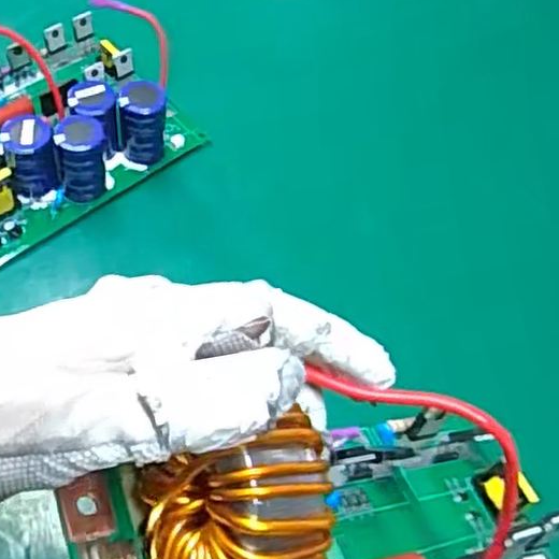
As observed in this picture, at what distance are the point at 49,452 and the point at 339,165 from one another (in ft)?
1.88

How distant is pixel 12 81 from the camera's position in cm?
48.4

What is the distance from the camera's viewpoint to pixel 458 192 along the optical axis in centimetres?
70.8

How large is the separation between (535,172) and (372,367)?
51.2 cm

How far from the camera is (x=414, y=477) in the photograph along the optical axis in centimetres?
31.6

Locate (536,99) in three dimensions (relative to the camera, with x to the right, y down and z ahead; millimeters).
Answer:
(231, -164, 669)

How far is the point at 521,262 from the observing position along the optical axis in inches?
27.54

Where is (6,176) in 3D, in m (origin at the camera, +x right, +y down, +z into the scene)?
(-0.161, -0.060, 0.412)

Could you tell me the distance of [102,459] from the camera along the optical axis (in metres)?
0.19

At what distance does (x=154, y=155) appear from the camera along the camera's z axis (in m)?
0.46

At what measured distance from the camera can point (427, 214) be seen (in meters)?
0.72

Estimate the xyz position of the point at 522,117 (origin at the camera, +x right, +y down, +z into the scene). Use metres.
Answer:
(0.221, -0.150, 0.679)

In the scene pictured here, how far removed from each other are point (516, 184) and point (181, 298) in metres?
0.55

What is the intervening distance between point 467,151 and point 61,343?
56.9cm

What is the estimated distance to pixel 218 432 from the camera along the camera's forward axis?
7.57 inches

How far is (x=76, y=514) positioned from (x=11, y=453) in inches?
2.21

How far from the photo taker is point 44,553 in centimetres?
35.2

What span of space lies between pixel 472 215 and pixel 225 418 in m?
0.56
